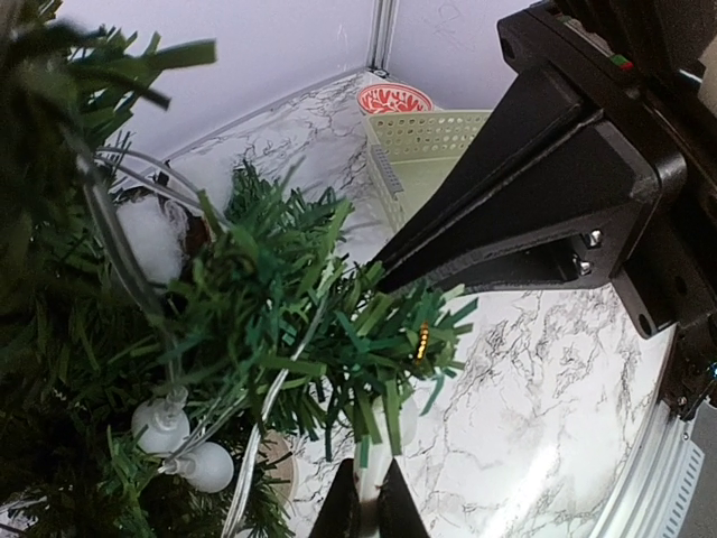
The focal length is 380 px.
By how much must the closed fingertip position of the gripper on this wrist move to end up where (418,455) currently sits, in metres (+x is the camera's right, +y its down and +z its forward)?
(0.046, 0.107, 0.218)

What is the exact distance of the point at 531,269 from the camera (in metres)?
0.11

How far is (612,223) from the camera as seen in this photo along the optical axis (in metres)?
0.07

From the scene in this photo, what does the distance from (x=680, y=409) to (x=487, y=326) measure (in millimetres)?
290

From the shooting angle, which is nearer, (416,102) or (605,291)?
(605,291)

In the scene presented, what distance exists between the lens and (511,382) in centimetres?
35.7

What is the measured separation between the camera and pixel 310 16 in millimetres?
541

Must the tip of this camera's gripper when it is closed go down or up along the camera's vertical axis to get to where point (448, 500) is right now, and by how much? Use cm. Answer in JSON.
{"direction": "down", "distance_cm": 14.5}

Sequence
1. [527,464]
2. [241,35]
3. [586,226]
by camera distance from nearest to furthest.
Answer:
[586,226], [527,464], [241,35]

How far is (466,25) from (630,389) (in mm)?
633

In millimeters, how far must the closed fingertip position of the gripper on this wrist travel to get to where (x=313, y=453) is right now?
239

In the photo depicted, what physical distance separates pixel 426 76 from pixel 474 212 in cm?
72.4

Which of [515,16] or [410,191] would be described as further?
[410,191]

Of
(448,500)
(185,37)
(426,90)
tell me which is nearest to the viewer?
(448,500)

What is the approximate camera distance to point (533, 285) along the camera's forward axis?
0.362 feet

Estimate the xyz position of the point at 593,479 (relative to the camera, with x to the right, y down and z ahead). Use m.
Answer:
(0.232, 0.207, 0.300)

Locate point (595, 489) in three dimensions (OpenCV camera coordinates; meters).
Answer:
(0.234, 0.216, 0.294)

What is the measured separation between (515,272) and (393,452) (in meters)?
0.07

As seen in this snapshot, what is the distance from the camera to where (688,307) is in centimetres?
7.9

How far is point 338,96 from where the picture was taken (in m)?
0.62

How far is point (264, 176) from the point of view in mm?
486

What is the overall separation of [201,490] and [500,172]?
0.382ft

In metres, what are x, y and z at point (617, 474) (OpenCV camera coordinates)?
(0.268, 0.211, 0.302)

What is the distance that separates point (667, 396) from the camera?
0.35 m

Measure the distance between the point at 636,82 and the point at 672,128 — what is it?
0.01m

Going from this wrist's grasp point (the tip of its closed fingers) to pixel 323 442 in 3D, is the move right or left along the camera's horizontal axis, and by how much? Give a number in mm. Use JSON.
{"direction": "left", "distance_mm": 38}

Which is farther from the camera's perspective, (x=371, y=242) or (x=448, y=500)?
(x=371, y=242)
